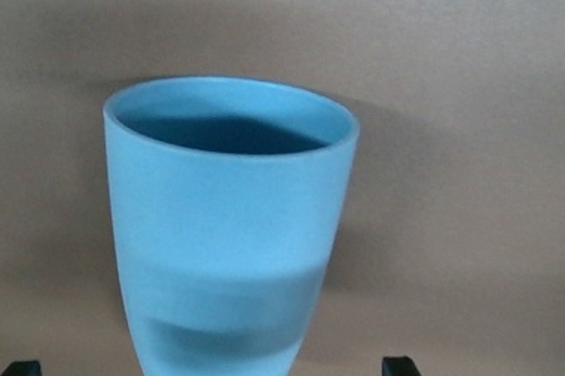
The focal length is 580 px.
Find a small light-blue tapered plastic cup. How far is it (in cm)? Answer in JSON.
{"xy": [229, 167], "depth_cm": 15.9}
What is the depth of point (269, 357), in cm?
19.3
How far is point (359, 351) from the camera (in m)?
0.248
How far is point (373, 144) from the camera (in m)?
0.218
